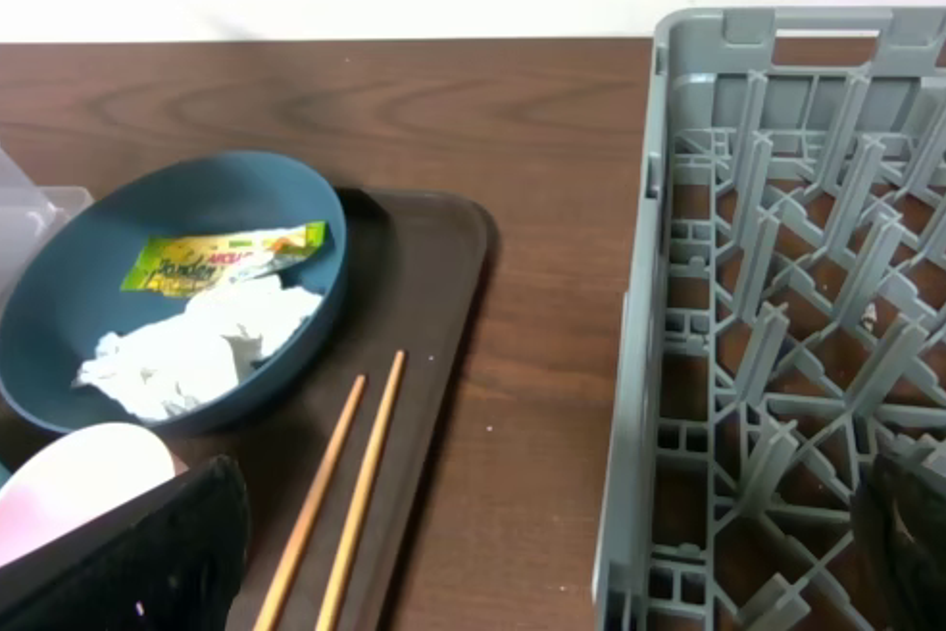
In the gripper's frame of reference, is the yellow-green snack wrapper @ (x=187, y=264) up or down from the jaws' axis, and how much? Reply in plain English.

The gripper's vertical error to the yellow-green snack wrapper @ (x=187, y=264), expressed in its own frame, is 83 millimetres down.

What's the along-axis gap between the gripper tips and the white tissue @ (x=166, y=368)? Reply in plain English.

The forward distance from the fingertips along the approach axis to the white tissue @ (x=166, y=368) is 221 millimetres.

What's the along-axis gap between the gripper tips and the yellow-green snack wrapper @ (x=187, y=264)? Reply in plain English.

The forward distance from the fingertips along the approach axis to the yellow-green snack wrapper @ (x=187, y=264) is 292 millimetres.

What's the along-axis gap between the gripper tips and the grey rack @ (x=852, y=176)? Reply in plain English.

The forward distance from the fingertips along the approach axis to the grey rack @ (x=852, y=176) is 251 millimetres.

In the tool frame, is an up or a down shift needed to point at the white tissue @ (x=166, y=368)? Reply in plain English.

In gripper coordinates, pointing straight at the white tissue @ (x=166, y=368) requires the gripper to move down.

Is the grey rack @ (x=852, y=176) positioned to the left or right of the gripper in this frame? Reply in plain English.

Aligning the TCP with the grey rack @ (x=852, y=176) requires a shift to the right.

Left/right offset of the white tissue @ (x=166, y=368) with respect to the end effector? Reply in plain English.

The sideways correction needed to align the end effector with the white tissue @ (x=166, y=368) is 211 millimetres left.

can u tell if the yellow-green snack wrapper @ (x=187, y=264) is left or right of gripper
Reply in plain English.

To center on the yellow-green snack wrapper @ (x=187, y=264), the arm must translate left.

